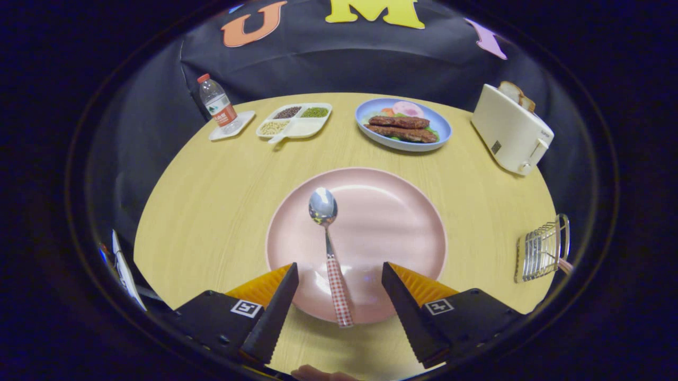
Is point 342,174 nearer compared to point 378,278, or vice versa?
point 378,278

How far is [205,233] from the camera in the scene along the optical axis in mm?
199

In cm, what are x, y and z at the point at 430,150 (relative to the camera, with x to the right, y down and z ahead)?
(17.0, -9.8, 29.2)

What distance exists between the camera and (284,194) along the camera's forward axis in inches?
9.42

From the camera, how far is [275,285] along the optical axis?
100 millimetres

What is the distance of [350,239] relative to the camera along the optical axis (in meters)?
0.195

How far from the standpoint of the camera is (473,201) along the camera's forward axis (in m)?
0.220

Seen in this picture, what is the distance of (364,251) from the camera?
186 mm

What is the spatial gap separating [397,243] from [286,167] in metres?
0.215

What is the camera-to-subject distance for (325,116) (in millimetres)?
340

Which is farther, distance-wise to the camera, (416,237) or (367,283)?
(416,237)

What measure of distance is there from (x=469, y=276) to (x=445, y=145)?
11.42 inches

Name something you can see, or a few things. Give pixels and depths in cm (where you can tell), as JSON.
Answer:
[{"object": "pink plate", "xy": [402, 223], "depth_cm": 20.3}, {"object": "spoon", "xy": [329, 248], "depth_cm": 17.4}, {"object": "tabletop", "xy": [212, 200], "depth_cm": 23.5}, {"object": "wire cutlery holder", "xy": [541, 248]}]

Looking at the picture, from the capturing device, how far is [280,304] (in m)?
0.085

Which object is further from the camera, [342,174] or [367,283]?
[342,174]

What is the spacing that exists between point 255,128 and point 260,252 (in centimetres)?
35.1

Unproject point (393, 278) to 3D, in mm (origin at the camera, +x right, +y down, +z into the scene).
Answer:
(39, 76, 114)

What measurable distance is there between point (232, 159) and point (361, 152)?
0.262 metres
